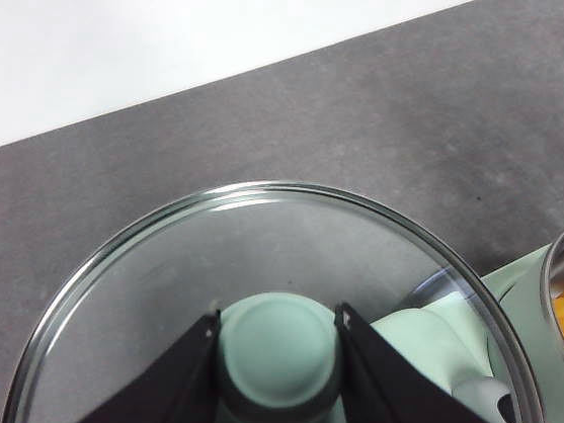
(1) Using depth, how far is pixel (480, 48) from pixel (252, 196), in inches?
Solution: 22.7 inches.
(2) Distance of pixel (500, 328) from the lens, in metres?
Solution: 0.150 metres.
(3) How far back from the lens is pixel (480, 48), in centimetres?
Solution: 63.2 centimetres.
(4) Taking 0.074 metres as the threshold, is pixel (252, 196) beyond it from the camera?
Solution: Yes.
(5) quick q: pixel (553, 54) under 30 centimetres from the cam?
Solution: No.
